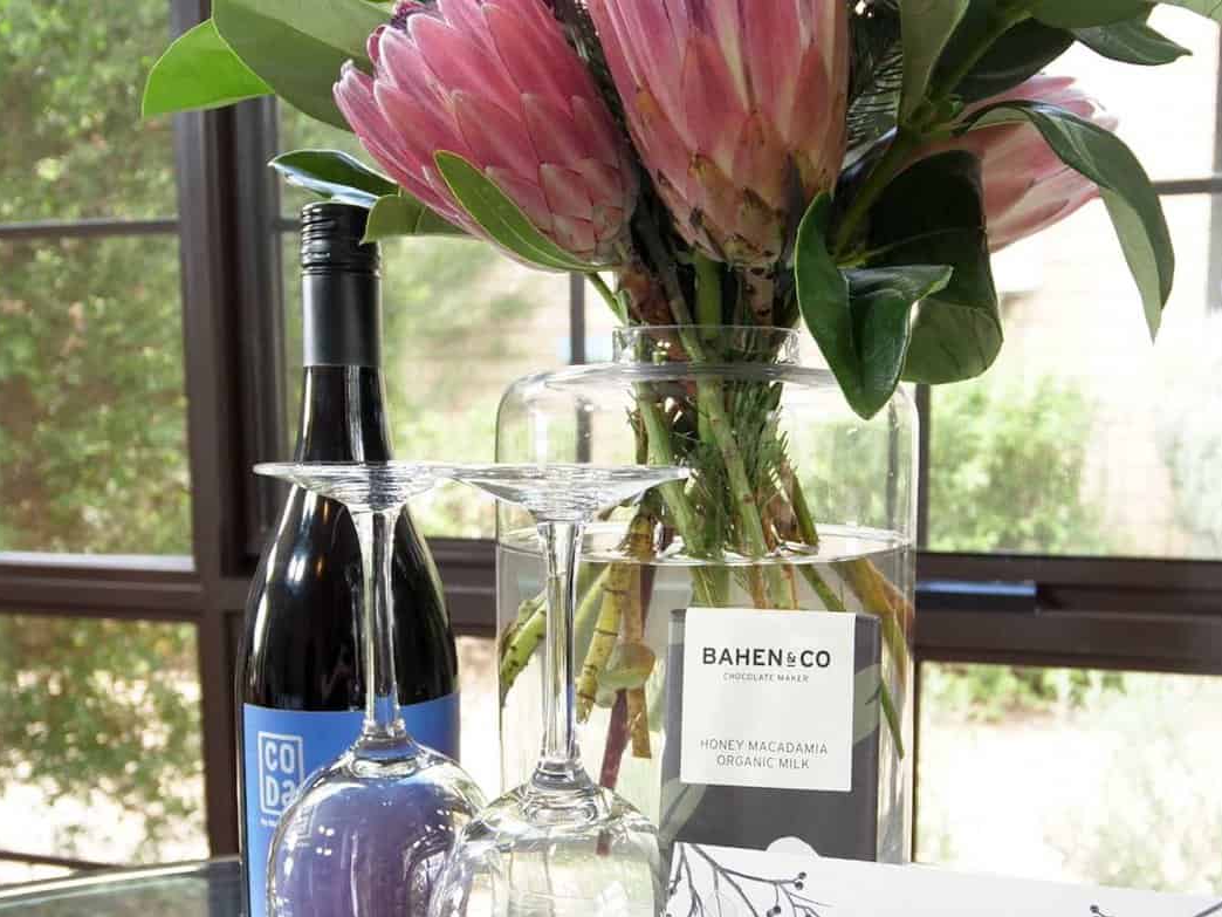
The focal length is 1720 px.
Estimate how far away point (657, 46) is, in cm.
44.8
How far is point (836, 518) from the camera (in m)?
0.553
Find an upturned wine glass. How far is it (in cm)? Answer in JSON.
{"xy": [368, 840], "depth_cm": 55.7}
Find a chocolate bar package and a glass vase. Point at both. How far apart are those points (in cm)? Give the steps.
Chocolate bar package: pixel (776, 734), depth ~ 52.2 cm
Glass vase: pixel (716, 554), depth ~ 53.6 cm
Gap in the image plane ~ 5.8 cm
Depth gap = 53.6 - 52.2 = 1.4 cm
Straight-line distance = sqrt(gap in the image plane**2 + depth gap**2) = sqrt(5.8**2 + 1.4**2) = 6.0 cm
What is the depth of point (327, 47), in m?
0.532
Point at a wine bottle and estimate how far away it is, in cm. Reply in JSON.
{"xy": [327, 572], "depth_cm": 71.8}
